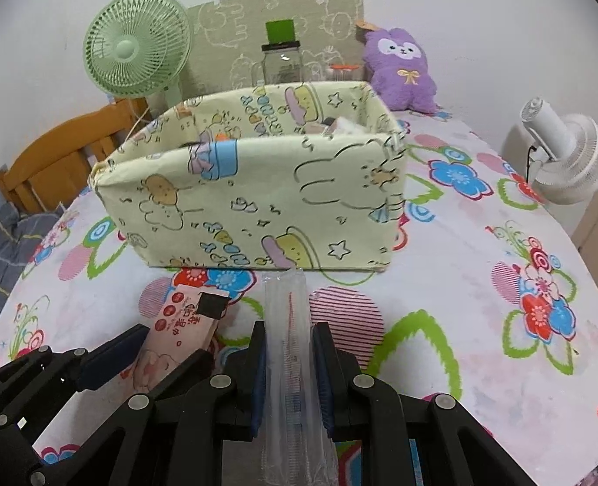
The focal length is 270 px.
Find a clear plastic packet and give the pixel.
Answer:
(288, 347)

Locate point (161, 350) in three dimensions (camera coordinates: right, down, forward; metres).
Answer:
(-0.076, 0.058, 0.125)

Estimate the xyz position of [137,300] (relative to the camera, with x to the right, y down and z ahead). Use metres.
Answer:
(-0.128, 0.044, 0.181)

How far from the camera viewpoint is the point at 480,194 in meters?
0.24

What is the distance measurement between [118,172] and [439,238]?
23.2 cm

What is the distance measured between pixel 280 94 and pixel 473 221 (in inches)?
8.48

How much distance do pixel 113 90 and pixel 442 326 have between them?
580 millimetres

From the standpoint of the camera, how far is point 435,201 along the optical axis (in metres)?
0.23

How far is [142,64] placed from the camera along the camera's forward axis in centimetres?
31.5

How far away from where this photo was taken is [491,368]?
0.384 feet

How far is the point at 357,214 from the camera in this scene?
5.65 inches

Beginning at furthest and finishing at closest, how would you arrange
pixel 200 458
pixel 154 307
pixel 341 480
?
pixel 154 307, pixel 341 480, pixel 200 458

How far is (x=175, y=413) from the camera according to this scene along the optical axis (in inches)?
2.44

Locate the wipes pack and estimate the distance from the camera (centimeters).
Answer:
(182, 330), 13.3 centimeters

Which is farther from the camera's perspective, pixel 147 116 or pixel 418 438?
pixel 147 116

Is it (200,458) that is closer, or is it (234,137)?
(200,458)

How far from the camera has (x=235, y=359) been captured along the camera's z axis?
90 millimetres

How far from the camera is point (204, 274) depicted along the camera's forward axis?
194 millimetres

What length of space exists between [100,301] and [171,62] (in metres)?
0.40
